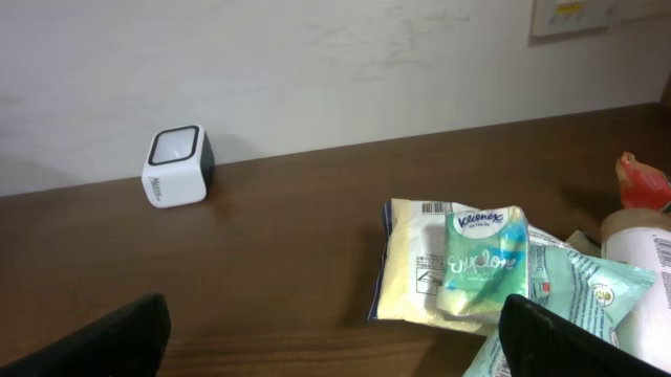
The yellow packet @ (420, 261) has a depth from the camera of 252 mm.
The distance from the camera to the tissue pack @ (482, 261) is 221 mm.
Measured in 3D, the distance from the spot at (582, 350) to the tissue pack @ (482, 261) is 165 mm.
Between the spot at (139, 304) and the scanner @ (179, 167), the one that lies farther from the camera is the scanner @ (179, 167).
Measured from the camera, the spot at (191, 324) is 318 mm away.
